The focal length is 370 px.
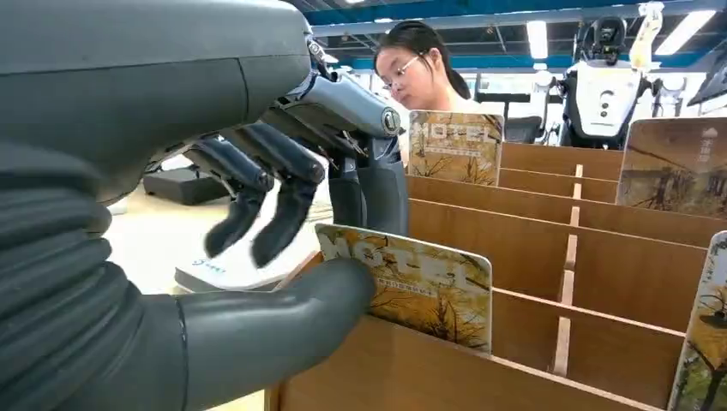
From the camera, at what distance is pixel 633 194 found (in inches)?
6.50

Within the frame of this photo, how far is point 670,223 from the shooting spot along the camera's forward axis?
0.15m

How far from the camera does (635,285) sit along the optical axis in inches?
5.85

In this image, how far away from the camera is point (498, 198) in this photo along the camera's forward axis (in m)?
0.19

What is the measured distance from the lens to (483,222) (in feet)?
0.58

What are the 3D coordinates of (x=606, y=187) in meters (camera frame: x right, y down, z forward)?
(0.122, -0.010, 0.185)

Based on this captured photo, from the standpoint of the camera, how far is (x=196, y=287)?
262 millimetres

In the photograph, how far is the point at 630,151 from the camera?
6.26 inches

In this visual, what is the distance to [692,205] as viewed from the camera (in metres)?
0.16

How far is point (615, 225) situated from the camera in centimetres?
16.5
